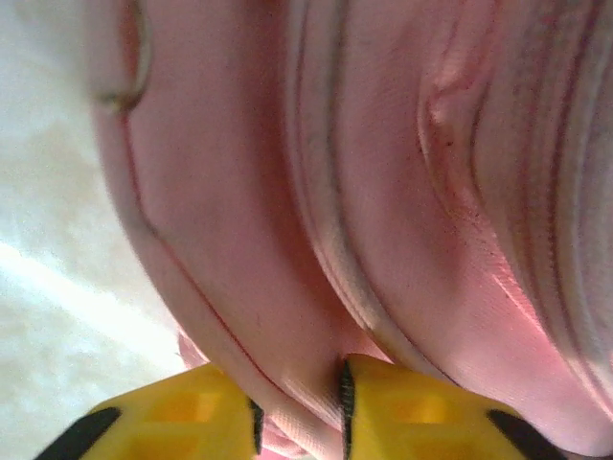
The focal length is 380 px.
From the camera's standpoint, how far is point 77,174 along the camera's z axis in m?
0.125

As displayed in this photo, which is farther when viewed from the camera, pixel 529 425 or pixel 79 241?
pixel 79 241

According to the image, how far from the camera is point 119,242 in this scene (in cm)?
14.0

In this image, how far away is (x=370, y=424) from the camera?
0.210 feet

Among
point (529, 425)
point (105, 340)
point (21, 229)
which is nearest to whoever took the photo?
point (529, 425)

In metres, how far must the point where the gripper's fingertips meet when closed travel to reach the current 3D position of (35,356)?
0.118

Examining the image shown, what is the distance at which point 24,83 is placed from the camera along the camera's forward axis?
0.110 metres

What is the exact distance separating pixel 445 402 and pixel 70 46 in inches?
5.33

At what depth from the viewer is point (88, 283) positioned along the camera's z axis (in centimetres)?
14.1

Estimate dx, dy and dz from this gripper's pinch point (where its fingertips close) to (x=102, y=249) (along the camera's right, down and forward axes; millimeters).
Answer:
(-76, -27, 46)

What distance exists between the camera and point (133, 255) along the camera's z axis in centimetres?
14.5

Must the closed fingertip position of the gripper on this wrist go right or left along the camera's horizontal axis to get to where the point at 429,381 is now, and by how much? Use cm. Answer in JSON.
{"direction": "right", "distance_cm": 2.3}

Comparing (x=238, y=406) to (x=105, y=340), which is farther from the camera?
(x=105, y=340)

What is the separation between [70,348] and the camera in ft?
0.487

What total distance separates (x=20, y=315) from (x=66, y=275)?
0.86 inches

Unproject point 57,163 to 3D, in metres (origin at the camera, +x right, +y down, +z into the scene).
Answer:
(-0.080, -0.022, 0.122)

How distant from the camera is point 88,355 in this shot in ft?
0.502

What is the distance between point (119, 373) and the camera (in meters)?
0.163

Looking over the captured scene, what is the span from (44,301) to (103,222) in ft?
0.122

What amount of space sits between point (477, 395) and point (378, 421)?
0.021 meters

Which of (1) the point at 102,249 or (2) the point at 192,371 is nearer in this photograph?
(2) the point at 192,371

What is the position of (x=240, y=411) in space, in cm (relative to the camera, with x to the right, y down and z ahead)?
(-1.1, 3.2, 6.6)

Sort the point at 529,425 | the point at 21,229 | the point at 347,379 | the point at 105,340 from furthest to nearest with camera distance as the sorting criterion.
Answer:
the point at 105,340, the point at 21,229, the point at 347,379, the point at 529,425

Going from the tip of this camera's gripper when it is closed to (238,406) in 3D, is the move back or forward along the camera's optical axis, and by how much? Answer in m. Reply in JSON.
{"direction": "back", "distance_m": 0.027}

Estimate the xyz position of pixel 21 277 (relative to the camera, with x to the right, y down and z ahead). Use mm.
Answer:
(-99, 17, 130)
